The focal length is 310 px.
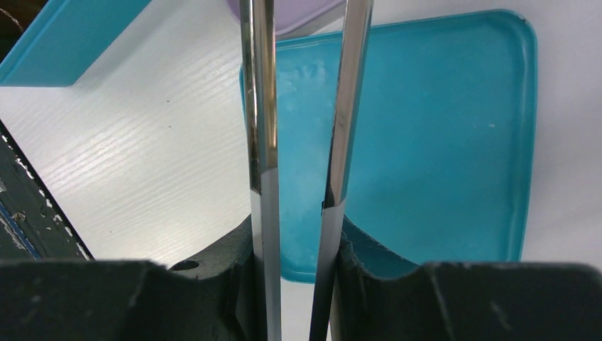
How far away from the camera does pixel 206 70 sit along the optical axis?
0.23m

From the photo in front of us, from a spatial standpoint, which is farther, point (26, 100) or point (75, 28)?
point (26, 100)

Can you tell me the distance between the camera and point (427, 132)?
208 millimetres

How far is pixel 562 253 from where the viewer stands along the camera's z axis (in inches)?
8.32

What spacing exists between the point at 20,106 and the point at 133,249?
16.8 centimetres

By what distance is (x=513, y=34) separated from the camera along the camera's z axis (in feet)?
0.60

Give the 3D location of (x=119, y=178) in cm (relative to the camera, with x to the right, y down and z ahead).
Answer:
(-16.5, 0.6, 28.0)

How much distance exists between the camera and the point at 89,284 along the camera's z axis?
3.3 centimetres

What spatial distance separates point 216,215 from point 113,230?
116 millimetres

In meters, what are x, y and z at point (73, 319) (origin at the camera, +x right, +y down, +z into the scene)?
(-0.023, 0.015, 0.030)

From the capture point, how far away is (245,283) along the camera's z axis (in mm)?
68

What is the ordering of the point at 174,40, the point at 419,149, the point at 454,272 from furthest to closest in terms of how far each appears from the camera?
1. the point at 174,40
2. the point at 419,149
3. the point at 454,272

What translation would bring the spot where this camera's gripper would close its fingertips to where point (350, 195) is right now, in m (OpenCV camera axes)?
(0.040, 0.001, 0.083)

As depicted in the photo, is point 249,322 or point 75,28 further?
point 75,28

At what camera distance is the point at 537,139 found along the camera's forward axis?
19.6cm

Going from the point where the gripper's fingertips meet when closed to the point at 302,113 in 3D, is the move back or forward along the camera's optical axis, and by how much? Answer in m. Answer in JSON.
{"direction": "forward", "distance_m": 0.075}

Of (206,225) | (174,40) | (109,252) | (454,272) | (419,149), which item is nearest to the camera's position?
(454,272)

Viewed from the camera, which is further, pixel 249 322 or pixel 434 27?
pixel 434 27

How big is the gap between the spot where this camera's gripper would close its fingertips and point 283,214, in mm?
102

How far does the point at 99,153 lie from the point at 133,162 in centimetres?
3.7

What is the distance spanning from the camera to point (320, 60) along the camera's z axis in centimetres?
21.1

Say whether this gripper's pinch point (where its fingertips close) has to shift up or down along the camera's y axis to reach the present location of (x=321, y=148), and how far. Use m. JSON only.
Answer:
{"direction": "up", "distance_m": 0.034}

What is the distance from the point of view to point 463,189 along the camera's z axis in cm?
21.3

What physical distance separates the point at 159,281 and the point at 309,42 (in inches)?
7.95

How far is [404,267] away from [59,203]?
0.35m

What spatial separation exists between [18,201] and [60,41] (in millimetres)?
201

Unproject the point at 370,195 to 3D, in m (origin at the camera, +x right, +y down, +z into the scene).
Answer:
(0.053, 0.018, 0.229)
